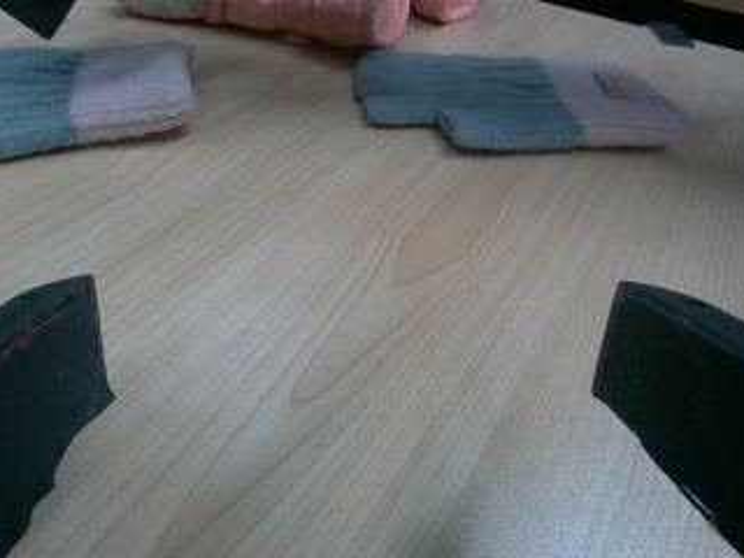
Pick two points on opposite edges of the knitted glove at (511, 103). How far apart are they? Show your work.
True size ≈ 15.9 cm
Edge pixels: (358, 94), (682, 115)
Apparent size = √((682 - 358)² + (115 - 94)²) = 325 px
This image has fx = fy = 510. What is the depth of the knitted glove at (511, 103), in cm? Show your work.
Distance = focal length × true size / apparent size = 510 × 15.9 / 325 = 25.0 cm
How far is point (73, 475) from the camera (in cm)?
12.0
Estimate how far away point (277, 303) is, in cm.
16.3
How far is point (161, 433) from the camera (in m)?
0.129
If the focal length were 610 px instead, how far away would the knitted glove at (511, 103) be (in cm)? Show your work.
Distance = focal length × true size / apparent size = 610 × 15.9 / 325 = 29.8 cm
